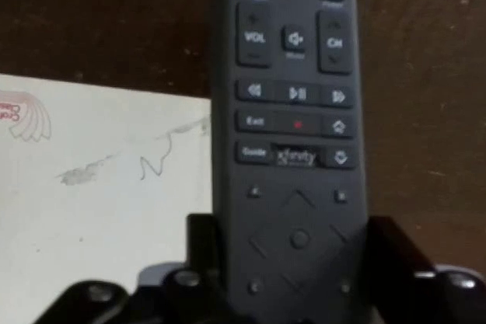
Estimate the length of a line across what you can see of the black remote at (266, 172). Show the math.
Actual span ≈ 4.4 cm
Endpoints: (213, 174), (363, 169)
Span in the image = √((363 - 213)² + (174 - 169)²) = 150 px
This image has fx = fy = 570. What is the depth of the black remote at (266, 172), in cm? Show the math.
Distance = focal length × actual span / span in the image = 570 × 4.4 / 150 = 16.7 cm
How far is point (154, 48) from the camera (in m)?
0.238
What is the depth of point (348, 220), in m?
0.161
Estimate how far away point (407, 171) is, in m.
0.261
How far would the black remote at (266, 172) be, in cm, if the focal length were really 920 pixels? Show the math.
Distance = focal length × actual span / span in the image = 920 × 4.4 / 150 = 27.0 cm
